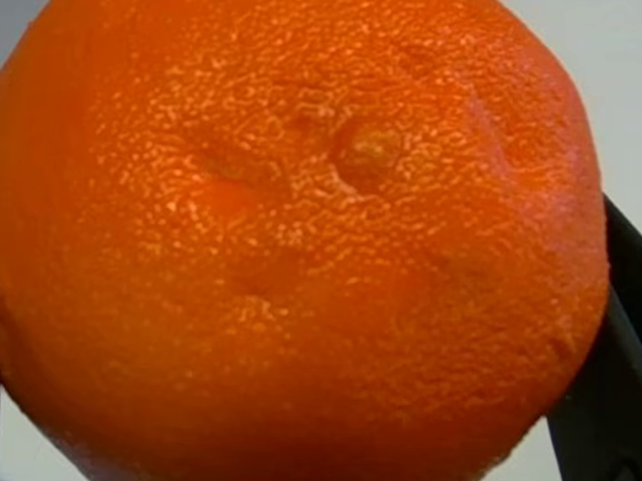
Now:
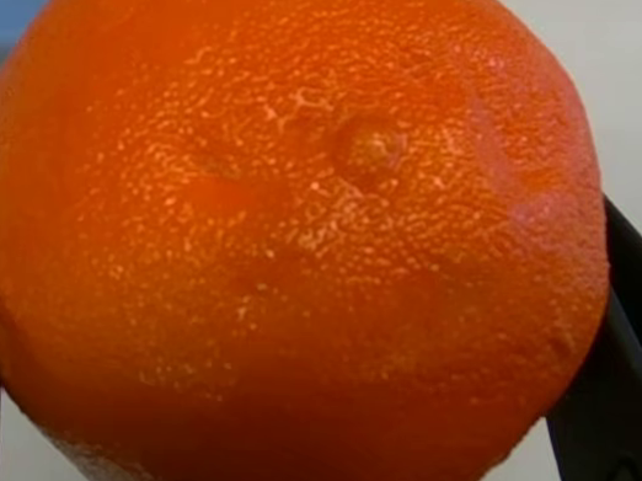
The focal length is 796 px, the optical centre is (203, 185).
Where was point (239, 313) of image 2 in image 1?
moved
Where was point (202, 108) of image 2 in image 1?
moved
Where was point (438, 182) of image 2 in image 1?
moved
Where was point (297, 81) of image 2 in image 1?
moved
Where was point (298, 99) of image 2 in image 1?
moved
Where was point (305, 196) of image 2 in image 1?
moved
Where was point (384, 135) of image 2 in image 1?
moved
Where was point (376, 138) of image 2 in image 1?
moved
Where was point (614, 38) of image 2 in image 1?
out of view
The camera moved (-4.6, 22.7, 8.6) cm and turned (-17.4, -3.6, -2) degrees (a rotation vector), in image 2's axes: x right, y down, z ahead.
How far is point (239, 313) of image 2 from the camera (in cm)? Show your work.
Match in image 1: it moved, so can't triangulate
Depth ≈ 6.1 cm
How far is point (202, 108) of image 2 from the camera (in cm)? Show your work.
Match in image 1: it moved, so can't triangulate
Depth ≈ 6.6 cm
